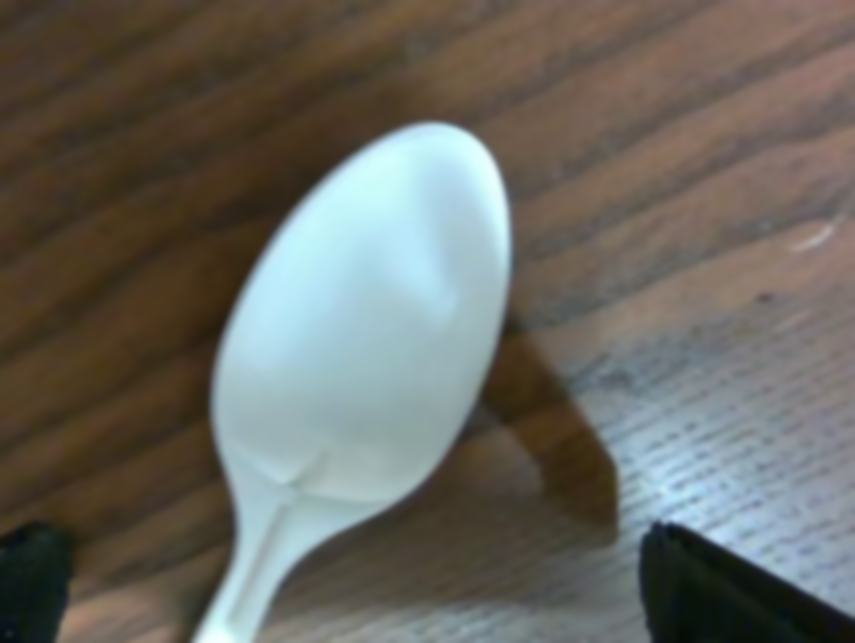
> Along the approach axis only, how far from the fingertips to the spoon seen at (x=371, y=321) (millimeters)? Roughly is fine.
11
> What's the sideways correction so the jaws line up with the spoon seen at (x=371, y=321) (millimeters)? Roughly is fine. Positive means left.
-4
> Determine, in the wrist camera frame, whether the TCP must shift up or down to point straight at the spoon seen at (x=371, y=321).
up
